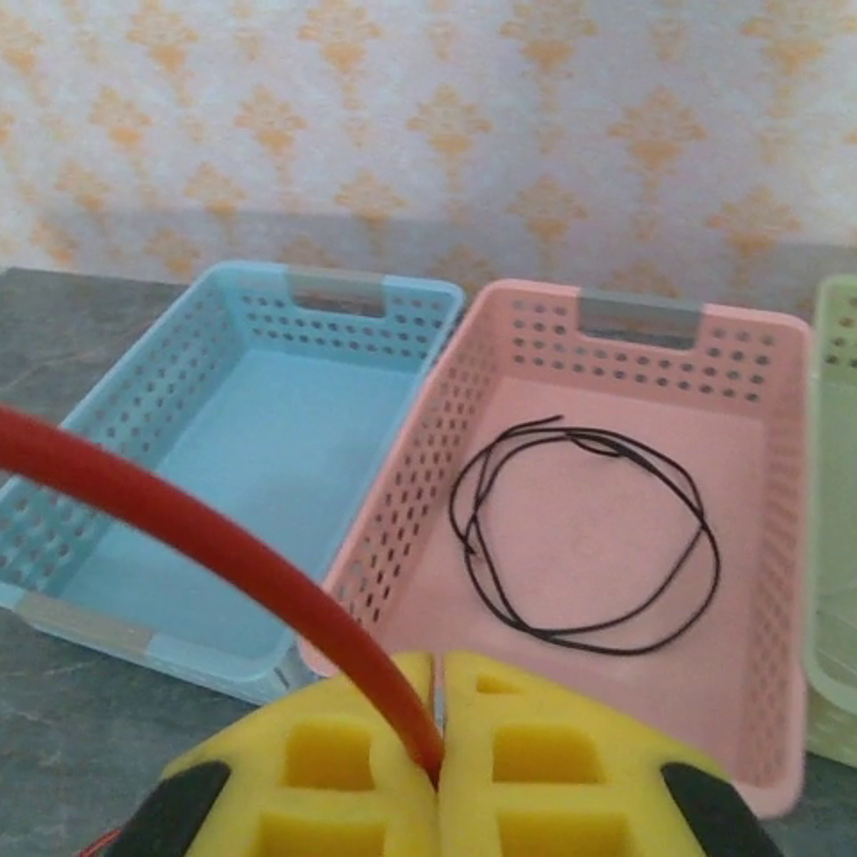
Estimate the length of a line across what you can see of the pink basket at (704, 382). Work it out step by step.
Actual size ≈ 21.8 cm
Edges: (414, 406), (803, 578)
Apparent size = sqrt((803 - 414)^2 + (578 - 406)^2) = 425 px
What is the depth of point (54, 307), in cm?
67.7
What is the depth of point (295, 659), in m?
0.326
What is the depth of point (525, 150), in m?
0.489
